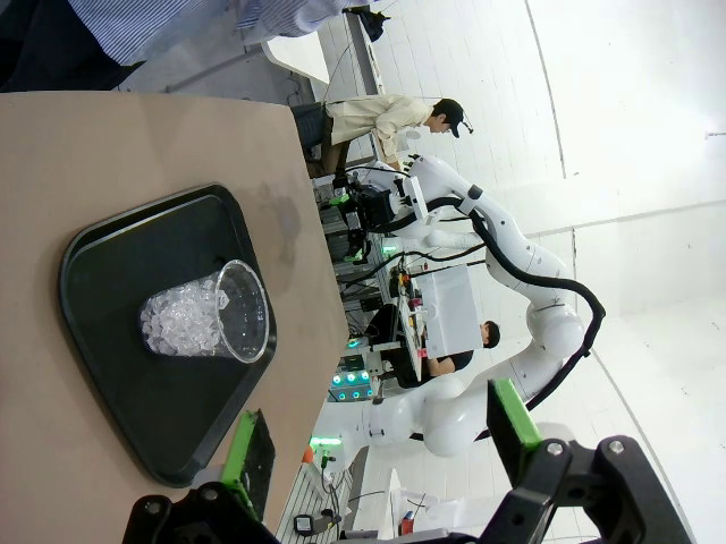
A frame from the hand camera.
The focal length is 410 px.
Where along the depth axis is the iced cup near (205, 322), counting from the camera? Report lengths in centimetres. Roughly is fine.
Answer:
32 cm.
Where along the depth axis is point (352, 379), counting from the camera? Report lengths in centimetres. Roughly is fine.
Answer:
312 cm.
Where along the depth axis is point (279, 211), counting from the camera? Report lengths in centimetres. Roughly is fine.
Answer:
73 cm.
